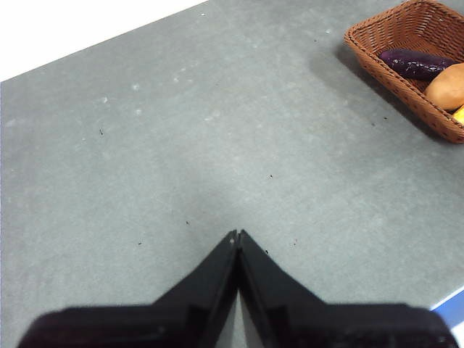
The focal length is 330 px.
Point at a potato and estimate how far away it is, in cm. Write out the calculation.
Position in the image: (449, 86)
Opposite edges: (444, 69), (444, 109)
Span in the image = 109 - 69 = 40 px
Physical span ≈ 6.0 cm
Distance from the camera = focal length × physical span / span in the image = 330 × 6.0 / 40 = 49.5 cm
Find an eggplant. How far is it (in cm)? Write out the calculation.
Position in the image: (417, 64)
Opposite edges: (414, 79), (419, 52)
Span in the image = √((419 - 414)² + (79 - 52)²) = 27 px
Physical span ≈ 4.6 cm
Distance from the camera = focal length × physical span / span in the image = 330 × 4.6 / 27 = 56.2 cm
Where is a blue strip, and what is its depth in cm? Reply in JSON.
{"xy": [451, 308], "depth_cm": 37.8}
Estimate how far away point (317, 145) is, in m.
0.525
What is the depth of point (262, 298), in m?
0.081
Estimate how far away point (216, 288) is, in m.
0.085
